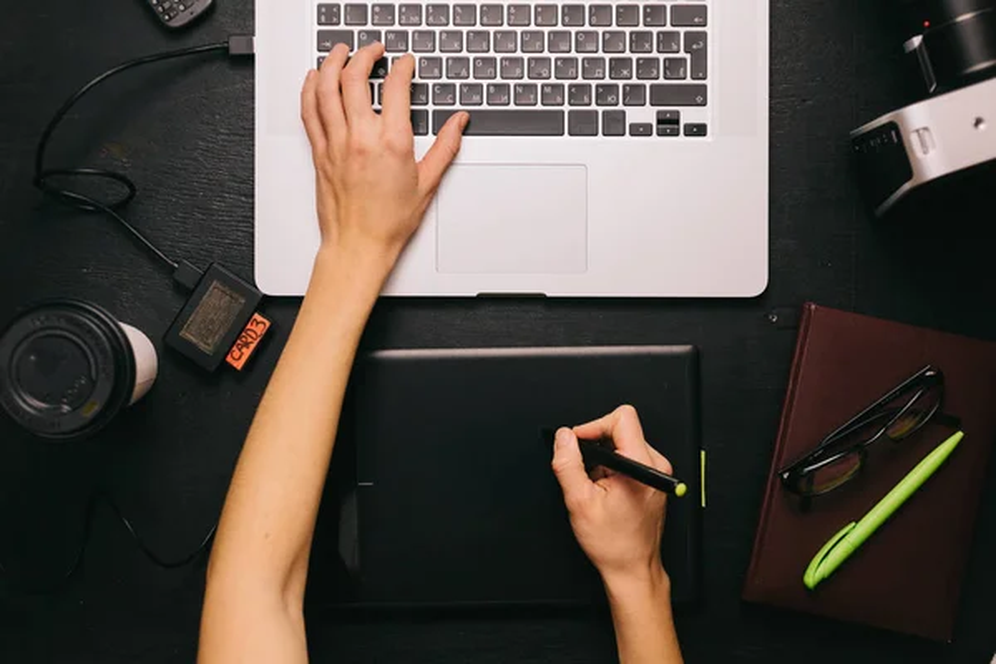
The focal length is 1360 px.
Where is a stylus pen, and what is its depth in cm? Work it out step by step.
Position in the image: (631, 468)
Endpoints: (578, 444), (686, 492)
Apparent span = √((686 - 578)² + (492 - 444)²) = 118 px
Real span ≈ 7.7 cm
Distance from the camera = focal length × real span / apparent span = 1360 × 7.7 / 118 = 88.7 cm
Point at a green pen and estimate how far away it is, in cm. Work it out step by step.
Position in the image: (875, 517)
Endpoints: (805, 583), (963, 434)
Apparent span = √((963 - 805)² + (583 - 434)²) = 217 px
Real span ≈ 15.3 cm
Distance from the camera = focal length × real span / apparent span = 1360 × 15.3 / 217 = 95.9 cm
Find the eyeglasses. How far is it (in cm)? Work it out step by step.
Position in the image: (867, 432)
Endpoints: (787, 488), (943, 384)
Apparent span = √((943 - 787)² + (488 - 384)²) = 187 px
Real span ≈ 13.3 cm
Distance from the camera = focal length × real span / apparent span = 1360 × 13.3 / 187 = 96.7 cm
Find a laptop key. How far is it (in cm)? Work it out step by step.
Position in the image: (507, 122)
Endpoints: (432, 122), (563, 123)
Apparent span = √((563 - 432)² + (123 - 122)²) = 131 px
Real span ≈ 9.2 cm
Distance from the camera = focal length × real span / apparent span = 1360 × 9.2 / 131 = 95.5 cm
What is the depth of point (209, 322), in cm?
97.3
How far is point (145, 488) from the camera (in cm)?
97.8
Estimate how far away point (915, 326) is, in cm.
97.4
